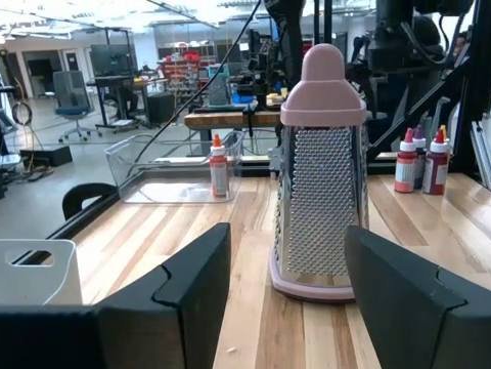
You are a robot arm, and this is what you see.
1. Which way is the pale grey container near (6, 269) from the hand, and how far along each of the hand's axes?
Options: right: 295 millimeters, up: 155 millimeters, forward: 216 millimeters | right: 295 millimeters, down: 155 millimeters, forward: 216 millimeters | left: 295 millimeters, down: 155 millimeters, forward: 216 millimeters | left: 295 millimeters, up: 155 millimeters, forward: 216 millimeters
left: 295 millimeters, down: 155 millimeters, forward: 216 millimeters
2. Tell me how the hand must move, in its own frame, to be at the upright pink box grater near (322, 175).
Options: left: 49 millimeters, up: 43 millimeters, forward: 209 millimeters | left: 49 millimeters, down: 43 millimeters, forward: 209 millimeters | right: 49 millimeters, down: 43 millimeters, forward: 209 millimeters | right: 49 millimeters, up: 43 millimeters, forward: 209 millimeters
right: 49 millimeters, down: 43 millimeters, forward: 209 millimeters
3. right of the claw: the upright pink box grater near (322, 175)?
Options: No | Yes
Yes
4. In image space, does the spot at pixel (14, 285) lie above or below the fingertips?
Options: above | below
below
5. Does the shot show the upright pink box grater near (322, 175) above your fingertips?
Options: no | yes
yes
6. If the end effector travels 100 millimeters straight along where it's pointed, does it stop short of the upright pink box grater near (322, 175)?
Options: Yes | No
Yes
